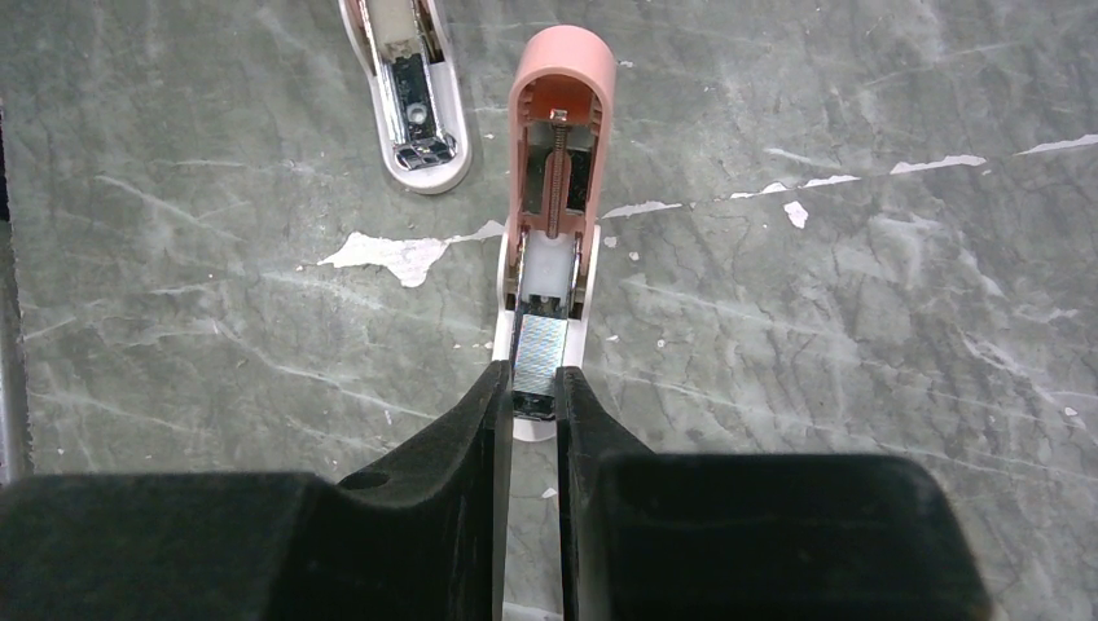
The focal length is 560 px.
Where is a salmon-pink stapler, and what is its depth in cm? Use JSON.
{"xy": [562, 91], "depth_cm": 11.6}
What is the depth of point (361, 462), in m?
0.177
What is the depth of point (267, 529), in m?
0.032
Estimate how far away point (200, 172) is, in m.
0.183
